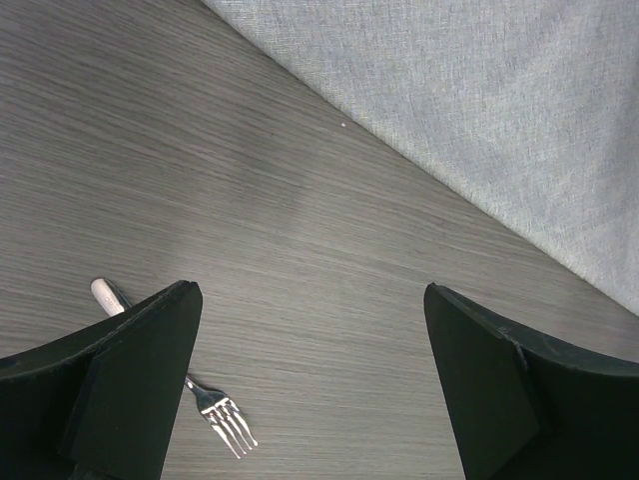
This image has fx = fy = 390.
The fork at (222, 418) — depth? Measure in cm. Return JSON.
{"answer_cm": 29.6}
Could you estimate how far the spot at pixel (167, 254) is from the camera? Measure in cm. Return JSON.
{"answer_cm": 25.3}
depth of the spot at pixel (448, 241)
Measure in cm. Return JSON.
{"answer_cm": 31.7}
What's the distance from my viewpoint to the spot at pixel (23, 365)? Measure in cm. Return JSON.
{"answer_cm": 7.0}
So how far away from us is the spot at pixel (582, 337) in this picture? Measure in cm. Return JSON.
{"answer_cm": 40.1}
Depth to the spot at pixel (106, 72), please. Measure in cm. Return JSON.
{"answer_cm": 21.7}
